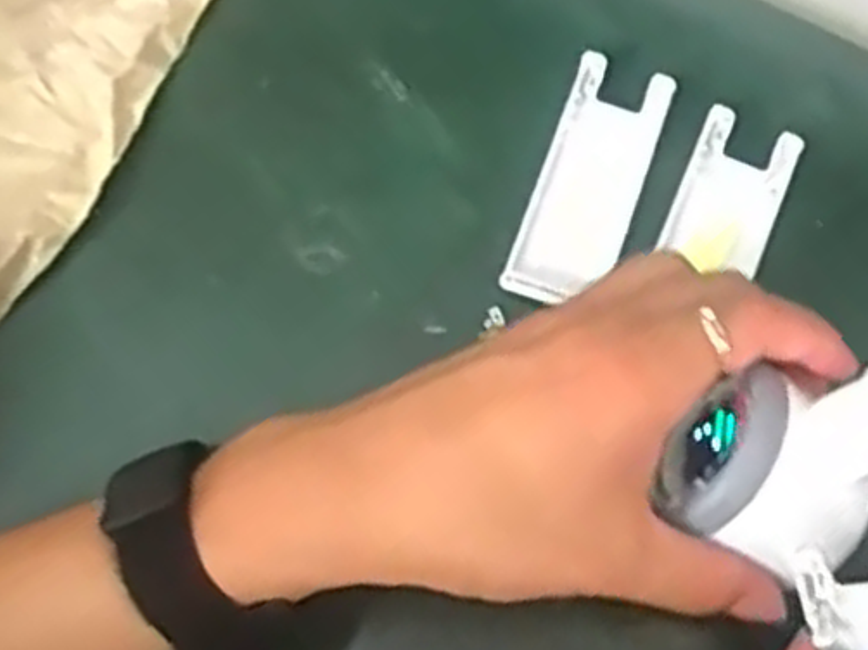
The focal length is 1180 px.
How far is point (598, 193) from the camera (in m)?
0.455
